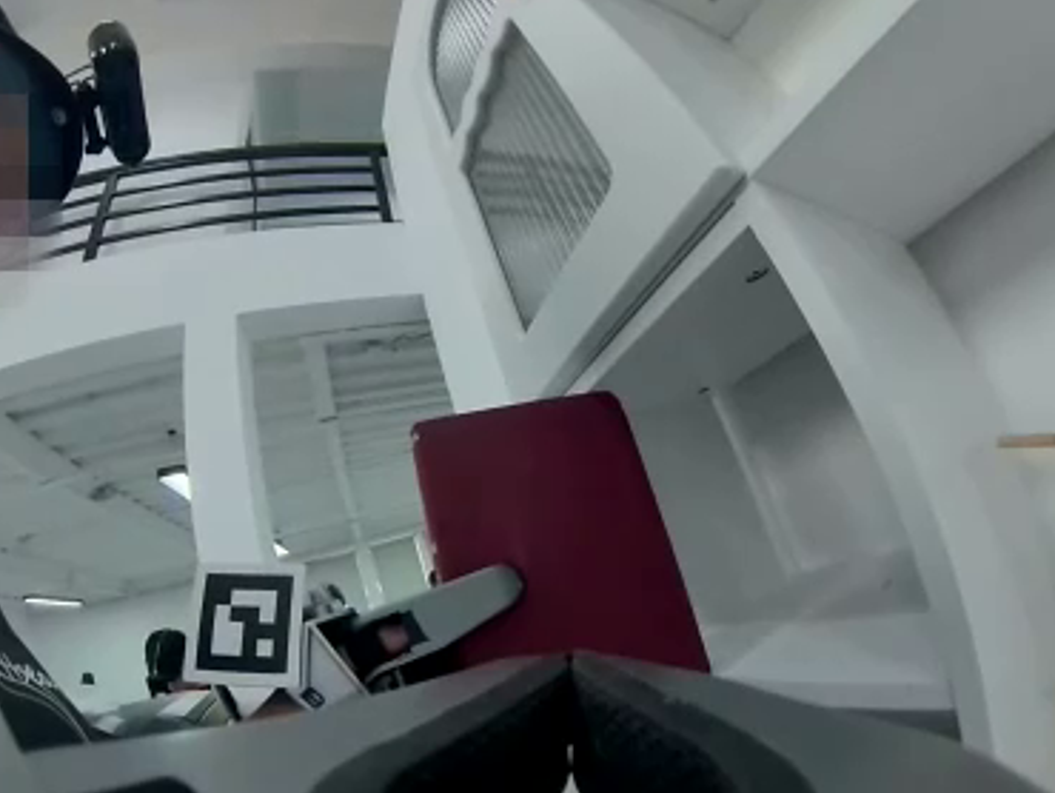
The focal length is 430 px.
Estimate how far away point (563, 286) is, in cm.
30.5
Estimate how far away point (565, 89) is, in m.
0.250
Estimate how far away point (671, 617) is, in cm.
27.7
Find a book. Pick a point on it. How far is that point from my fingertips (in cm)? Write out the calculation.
Where the fingertips would meet: pixel (547, 652), depth ≈ 10.7 cm
Book: pixel (548, 529), depth ≈ 28.3 cm
Forward = object depth - fingertip depth = 28.3 - 10.7 = 17.6 cm
Right of the fingertips ≈ -1.0 cm
Down from the fingertips ≈ 0.0 cm
Total distance = √(forward² + right² + down²) = √(17.6² + (-1.0)² + 0.0²) = 17.6 cm
